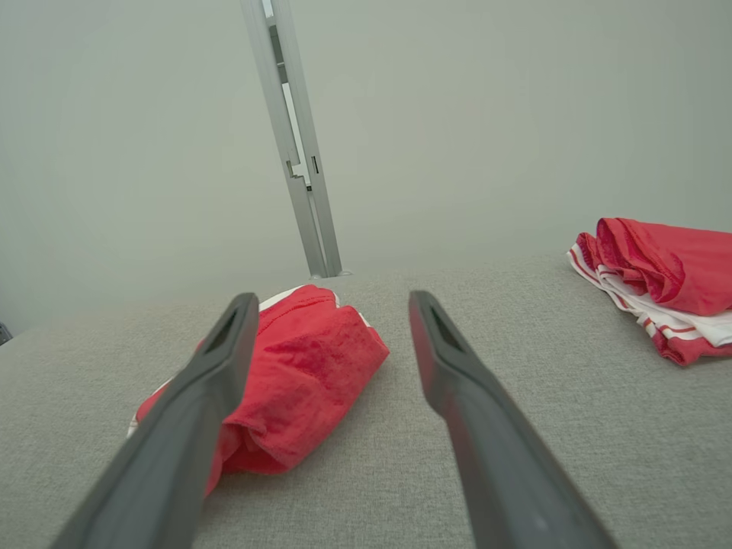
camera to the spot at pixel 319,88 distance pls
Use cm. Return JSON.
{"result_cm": 71.2}
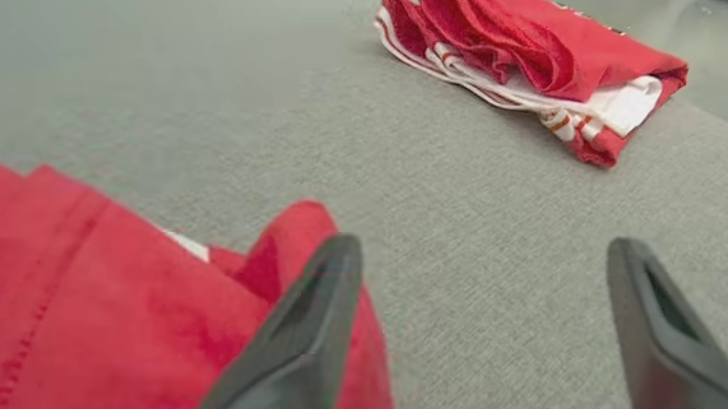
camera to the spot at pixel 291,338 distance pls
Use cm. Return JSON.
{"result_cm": 8.2}
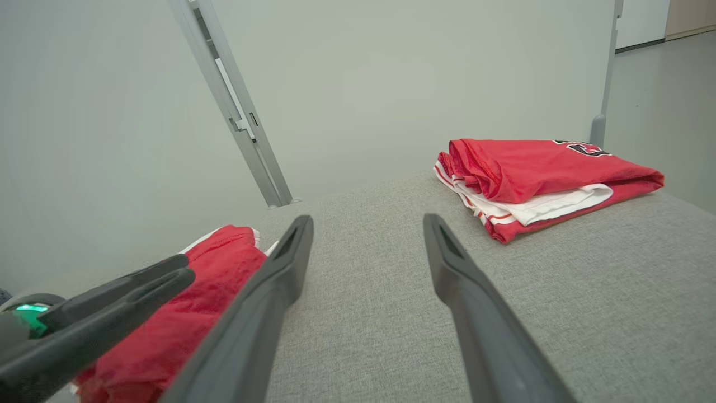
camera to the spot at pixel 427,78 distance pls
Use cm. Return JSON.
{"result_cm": 70.3}
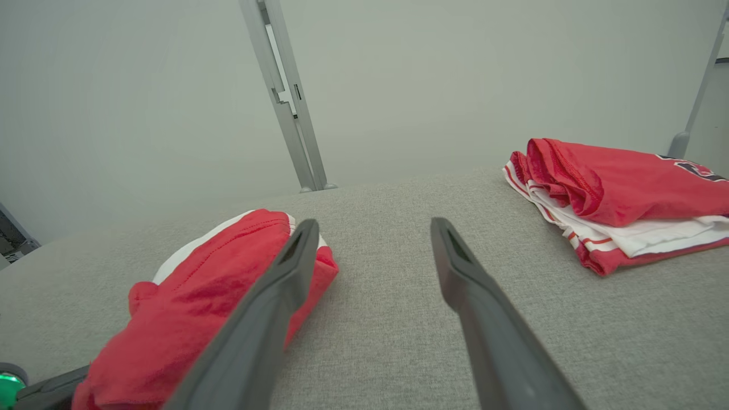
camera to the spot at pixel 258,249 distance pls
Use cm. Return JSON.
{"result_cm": 19.3}
